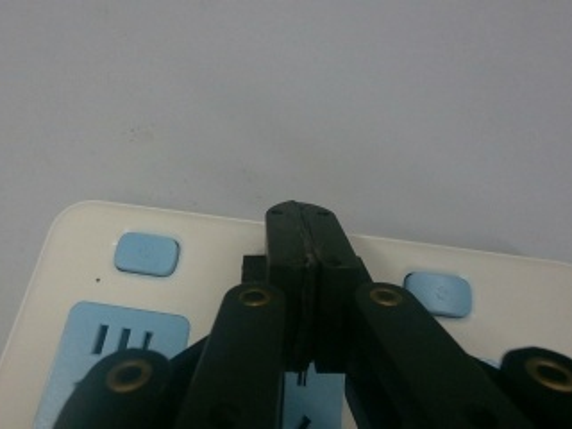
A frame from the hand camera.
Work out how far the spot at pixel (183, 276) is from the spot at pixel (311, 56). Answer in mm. 128 millimetres.
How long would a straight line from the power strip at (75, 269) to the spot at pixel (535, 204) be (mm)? 170 millimetres.
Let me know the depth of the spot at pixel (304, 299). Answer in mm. 78 millimetres.
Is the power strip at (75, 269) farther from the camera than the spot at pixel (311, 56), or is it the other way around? The spot at pixel (311, 56).
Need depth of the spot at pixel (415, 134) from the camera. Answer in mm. 172 millimetres.
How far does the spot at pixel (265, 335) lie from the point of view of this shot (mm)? 61 millimetres.
